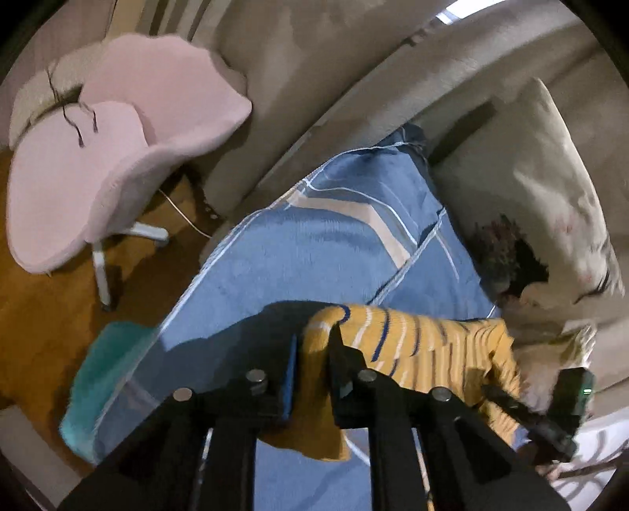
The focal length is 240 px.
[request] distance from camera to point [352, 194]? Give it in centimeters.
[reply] ~22.0 cm
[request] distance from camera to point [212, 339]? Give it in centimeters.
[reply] ~12.3 cm
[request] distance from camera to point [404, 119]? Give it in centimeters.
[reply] ~24.5 cm
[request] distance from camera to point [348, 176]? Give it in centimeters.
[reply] ~24.9 cm
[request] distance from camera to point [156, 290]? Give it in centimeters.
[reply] ~76.9 cm
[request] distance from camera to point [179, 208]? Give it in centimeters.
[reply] ~86.9 cm
